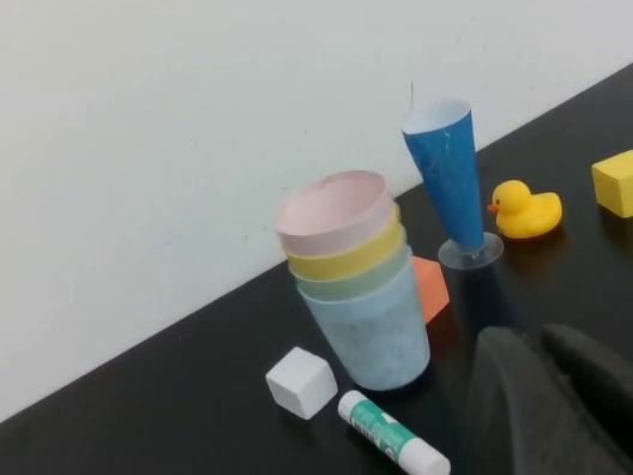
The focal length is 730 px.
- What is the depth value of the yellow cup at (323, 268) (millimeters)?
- Approx. 450 mm.
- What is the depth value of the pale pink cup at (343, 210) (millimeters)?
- Approx. 474 mm.
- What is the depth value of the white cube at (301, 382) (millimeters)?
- Approx. 500 mm.
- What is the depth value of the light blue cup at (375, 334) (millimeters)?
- Approx. 472 mm.
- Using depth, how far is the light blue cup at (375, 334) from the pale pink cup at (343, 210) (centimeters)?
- Approx. 8.3 cm.
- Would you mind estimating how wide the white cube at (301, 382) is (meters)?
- Approx. 0.047 m.
